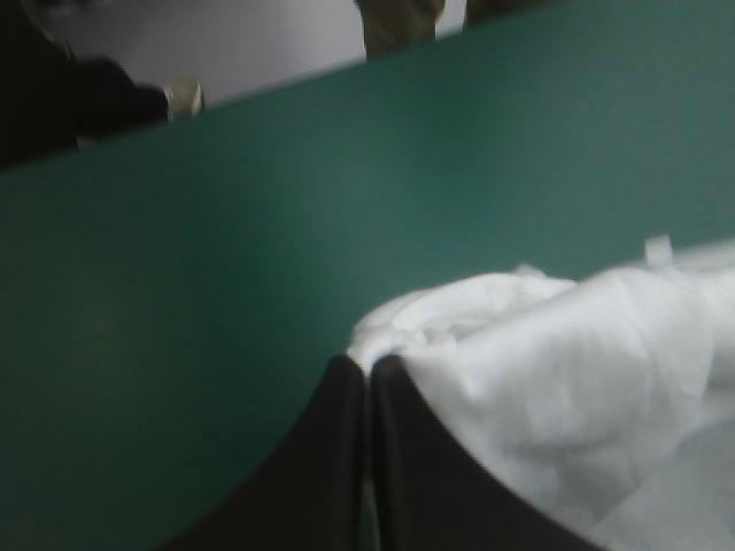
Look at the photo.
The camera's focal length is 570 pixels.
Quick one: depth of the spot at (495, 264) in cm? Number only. 42.3
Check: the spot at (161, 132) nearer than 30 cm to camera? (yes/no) no
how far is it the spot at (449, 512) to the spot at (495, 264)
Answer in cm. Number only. 37.0
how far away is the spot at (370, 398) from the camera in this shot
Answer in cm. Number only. 10.4
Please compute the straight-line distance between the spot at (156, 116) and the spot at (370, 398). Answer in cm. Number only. 130.8
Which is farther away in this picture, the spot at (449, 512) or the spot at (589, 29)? spot at (589, 29)
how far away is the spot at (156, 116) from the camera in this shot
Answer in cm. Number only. 128.4
